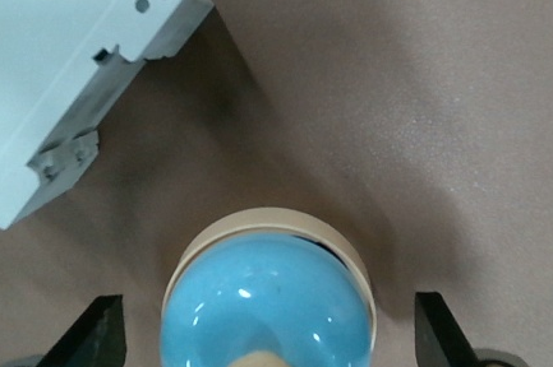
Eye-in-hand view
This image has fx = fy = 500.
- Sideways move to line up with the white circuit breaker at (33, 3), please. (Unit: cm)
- 4.9 cm to the left
